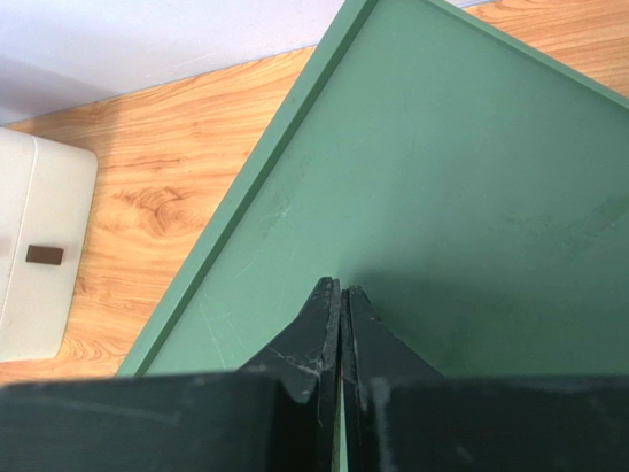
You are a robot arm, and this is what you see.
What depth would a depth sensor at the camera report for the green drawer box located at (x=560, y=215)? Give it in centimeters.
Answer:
~13.6 cm
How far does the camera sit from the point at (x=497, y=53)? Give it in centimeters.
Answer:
~15.1 cm
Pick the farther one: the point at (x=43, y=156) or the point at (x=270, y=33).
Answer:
The point at (x=43, y=156)
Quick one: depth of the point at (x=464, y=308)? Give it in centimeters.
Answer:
~14.4 cm
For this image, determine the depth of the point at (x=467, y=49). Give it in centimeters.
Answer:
~15.6 cm
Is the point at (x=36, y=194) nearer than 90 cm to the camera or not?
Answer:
Yes
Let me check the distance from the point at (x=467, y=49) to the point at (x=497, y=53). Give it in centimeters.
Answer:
~1.0 cm
